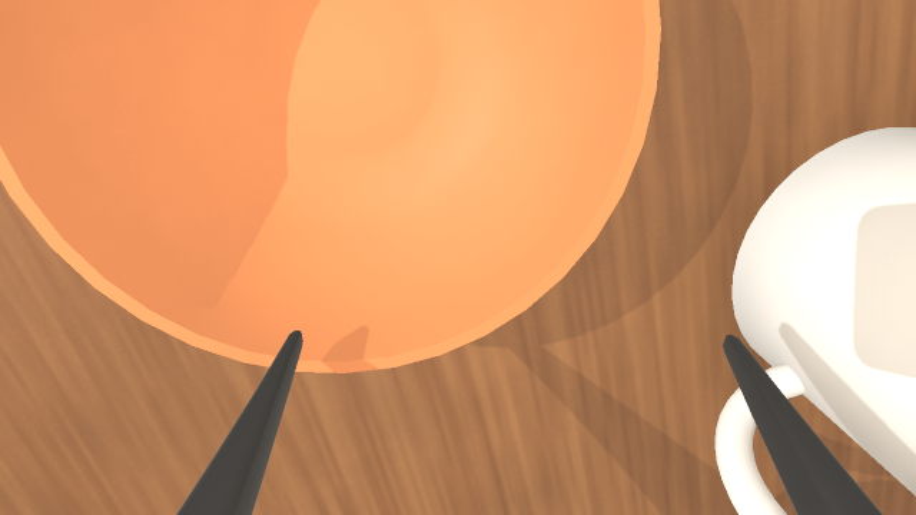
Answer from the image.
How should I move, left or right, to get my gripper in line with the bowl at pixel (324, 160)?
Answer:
For the bowl, it's left.
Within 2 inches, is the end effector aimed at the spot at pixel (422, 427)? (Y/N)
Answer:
N
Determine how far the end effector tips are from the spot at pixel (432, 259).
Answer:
1.4 inches in a straight line.
